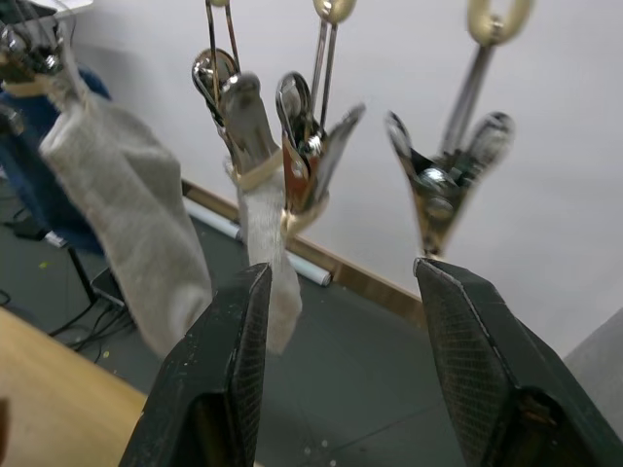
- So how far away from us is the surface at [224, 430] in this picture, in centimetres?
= 6.2
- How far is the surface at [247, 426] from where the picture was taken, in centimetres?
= 6.8
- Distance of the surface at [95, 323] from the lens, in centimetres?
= 98.3
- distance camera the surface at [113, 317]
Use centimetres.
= 100.1
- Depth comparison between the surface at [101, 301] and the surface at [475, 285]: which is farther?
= surface at [101, 301]
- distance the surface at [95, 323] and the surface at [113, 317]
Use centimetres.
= 4.2
